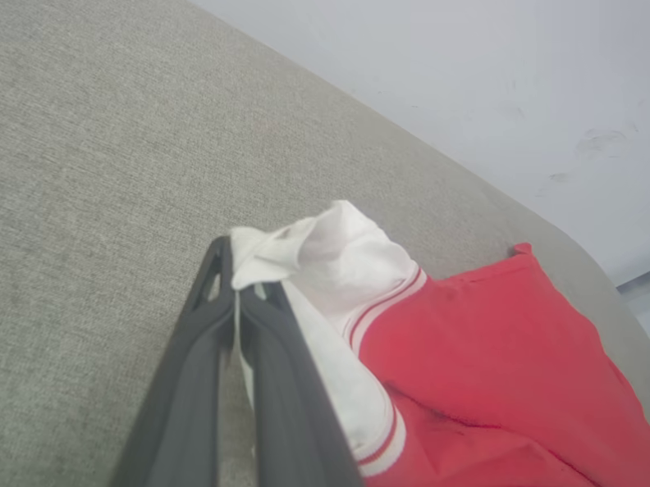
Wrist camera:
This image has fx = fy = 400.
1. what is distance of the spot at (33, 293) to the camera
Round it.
Approximately 14cm.
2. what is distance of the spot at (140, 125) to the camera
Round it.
Approximately 22cm.
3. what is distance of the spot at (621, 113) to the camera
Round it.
Approximately 78cm.
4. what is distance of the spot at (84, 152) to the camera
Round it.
Approximately 18cm.
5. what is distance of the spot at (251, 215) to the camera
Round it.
Approximately 23cm.
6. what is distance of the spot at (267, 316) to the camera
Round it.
Approximately 8cm.
